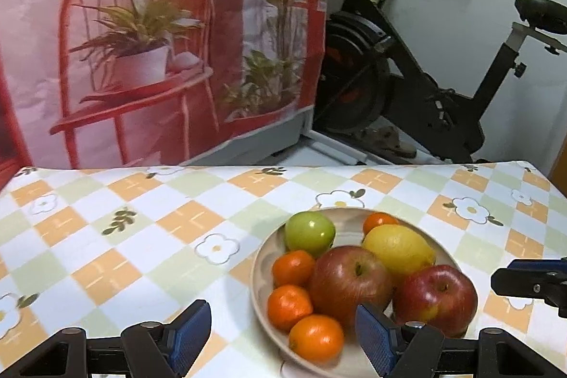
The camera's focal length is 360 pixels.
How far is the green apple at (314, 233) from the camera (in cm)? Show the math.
Real span ≈ 4.7 cm
Edges: (284, 225), (334, 239)
Apparent span = √((334 − 284)² + (239 − 225)²) = 52 px
Depth = focal length × real span ÷ apparent span = 360 × 4.7 ÷ 52 = 32.5 cm
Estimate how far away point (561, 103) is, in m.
1.03
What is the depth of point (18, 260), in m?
0.32
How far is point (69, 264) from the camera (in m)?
0.32
